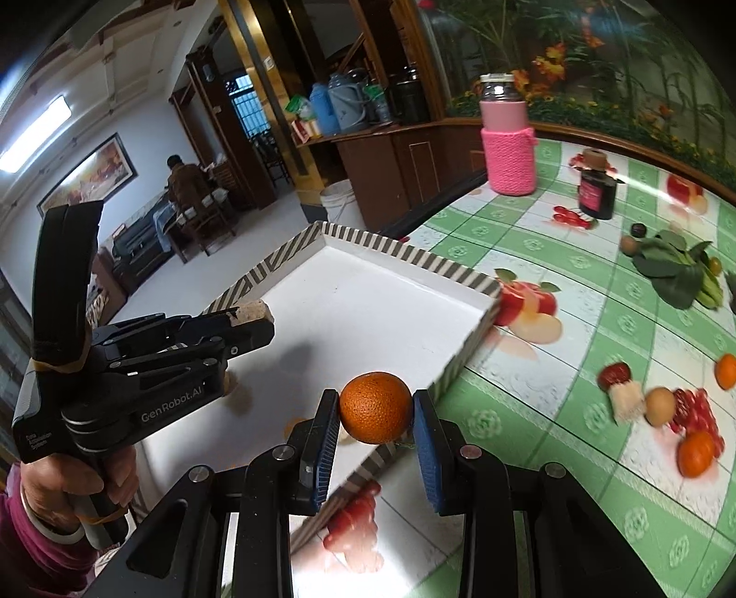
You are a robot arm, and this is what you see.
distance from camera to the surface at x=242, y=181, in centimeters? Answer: The depth is 295.6 cm.
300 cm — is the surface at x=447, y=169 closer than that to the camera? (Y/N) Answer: Y
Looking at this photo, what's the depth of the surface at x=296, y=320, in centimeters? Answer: Approximately 26.5 cm.
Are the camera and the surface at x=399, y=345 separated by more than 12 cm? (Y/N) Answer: Y
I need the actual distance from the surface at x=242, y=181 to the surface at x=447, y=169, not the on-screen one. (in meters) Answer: Roughly 2.828 m.
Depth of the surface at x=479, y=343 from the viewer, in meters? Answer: 0.206 m.
